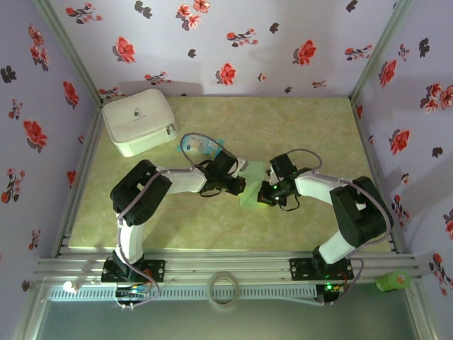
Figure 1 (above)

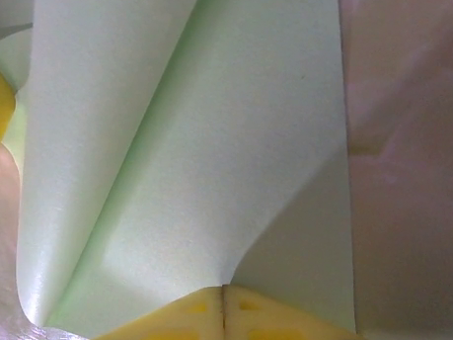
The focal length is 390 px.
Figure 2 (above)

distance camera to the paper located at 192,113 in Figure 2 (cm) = 7.6
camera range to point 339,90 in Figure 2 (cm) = 6.2
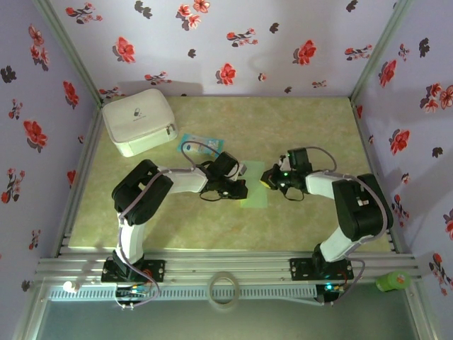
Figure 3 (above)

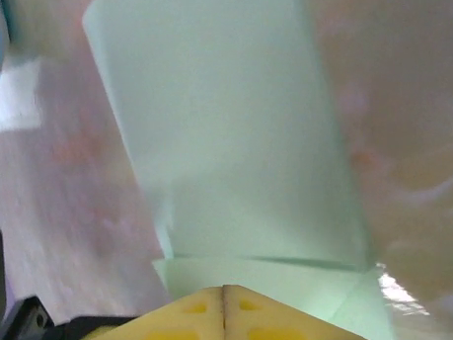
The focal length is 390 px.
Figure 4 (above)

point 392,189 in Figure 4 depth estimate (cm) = 8.3
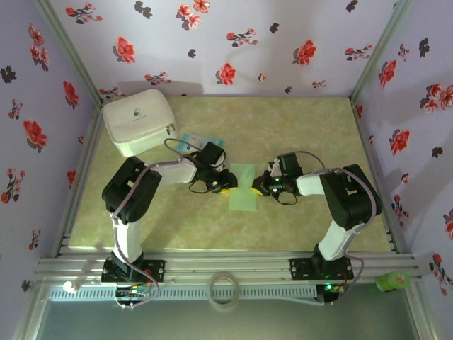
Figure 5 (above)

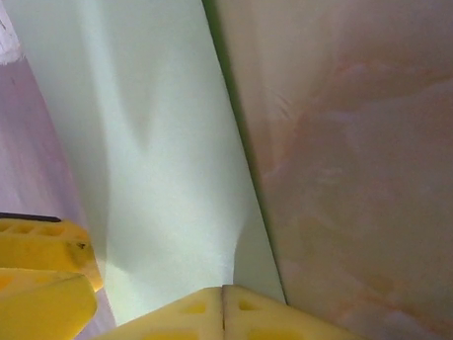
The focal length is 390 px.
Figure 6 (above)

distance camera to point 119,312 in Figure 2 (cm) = 11.8
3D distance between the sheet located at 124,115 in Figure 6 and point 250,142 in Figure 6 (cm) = 5.0
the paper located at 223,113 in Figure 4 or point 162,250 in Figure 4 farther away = point 162,250 in Figure 4
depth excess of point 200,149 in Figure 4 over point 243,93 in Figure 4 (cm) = 2.3
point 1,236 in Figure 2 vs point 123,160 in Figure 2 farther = point 1,236 in Figure 2
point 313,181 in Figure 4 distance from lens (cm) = 9.8
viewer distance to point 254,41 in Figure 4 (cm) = 9.7
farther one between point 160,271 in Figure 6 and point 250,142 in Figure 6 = point 160,271 in Figure 6
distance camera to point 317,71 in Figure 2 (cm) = 6.2
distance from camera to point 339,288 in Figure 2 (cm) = 7.8
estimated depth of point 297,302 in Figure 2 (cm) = 8.4
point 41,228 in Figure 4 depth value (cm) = 33.9
